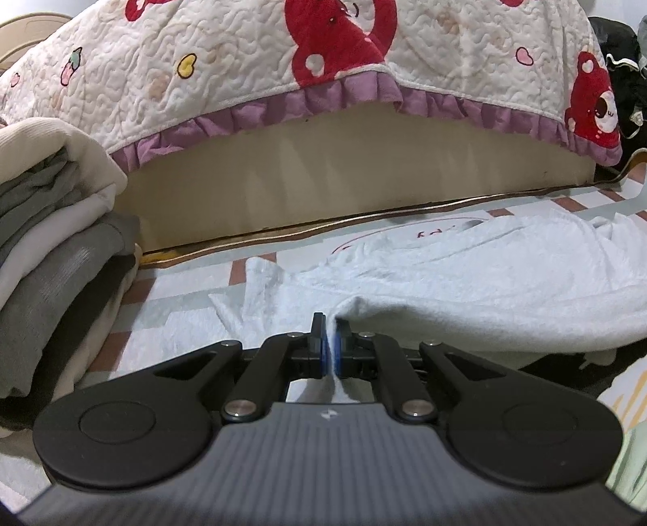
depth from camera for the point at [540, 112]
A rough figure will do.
42 centimeters.
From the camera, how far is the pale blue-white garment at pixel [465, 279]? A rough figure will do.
30 centimeters.
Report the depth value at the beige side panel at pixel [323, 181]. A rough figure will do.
50 centimeters.
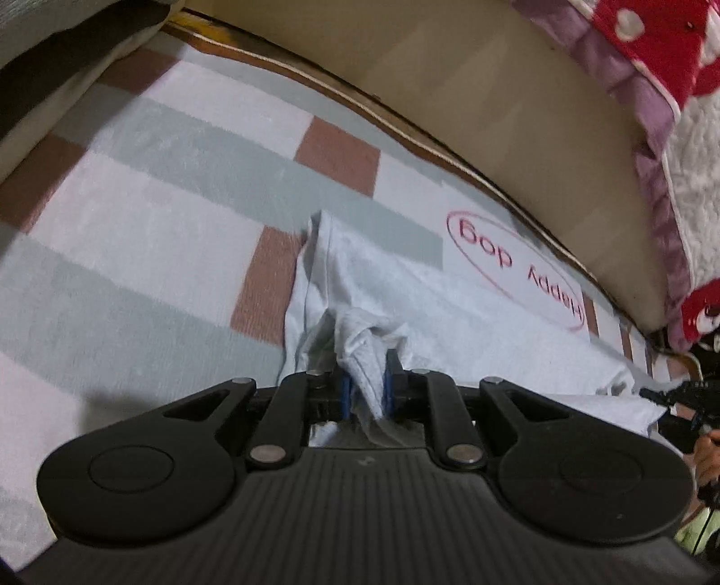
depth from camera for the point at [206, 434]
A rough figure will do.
6 centimeters.
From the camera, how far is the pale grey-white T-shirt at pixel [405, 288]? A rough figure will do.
21 centimeters.
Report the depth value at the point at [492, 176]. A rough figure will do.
39 centimeters.
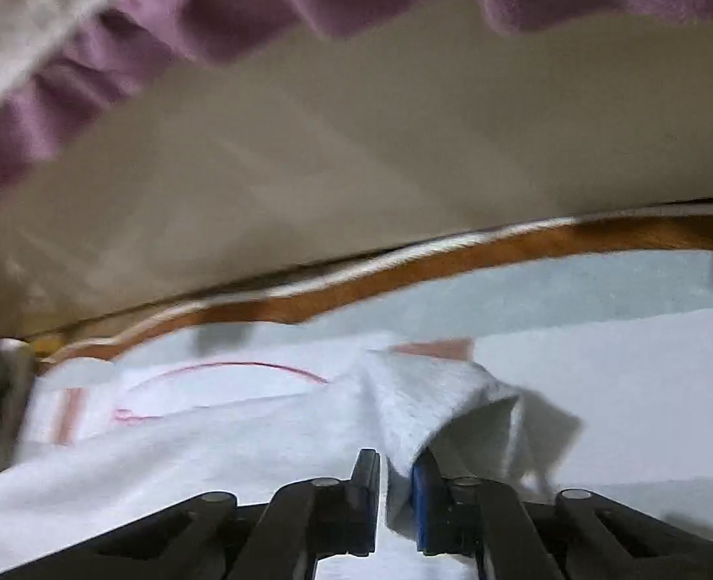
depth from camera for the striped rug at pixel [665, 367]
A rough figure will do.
16 centimeters.
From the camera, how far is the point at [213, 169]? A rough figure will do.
25 centimeters.
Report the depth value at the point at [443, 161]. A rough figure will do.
21 centimeters.
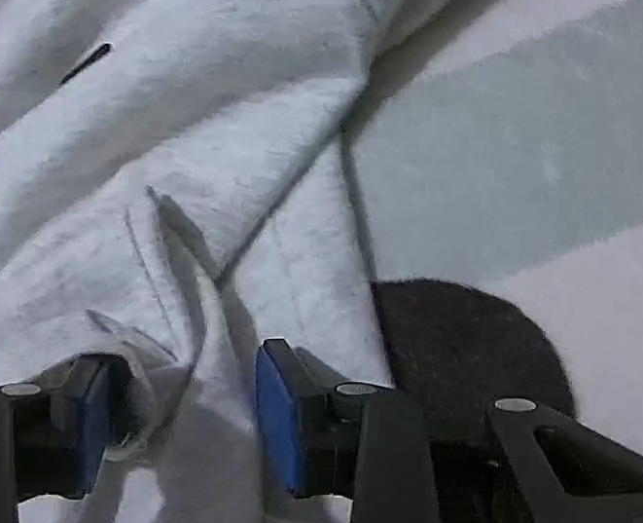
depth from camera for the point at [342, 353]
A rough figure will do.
16 centimeters.
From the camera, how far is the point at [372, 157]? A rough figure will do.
19 centimeters.
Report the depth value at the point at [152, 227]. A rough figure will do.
17 centimeters.
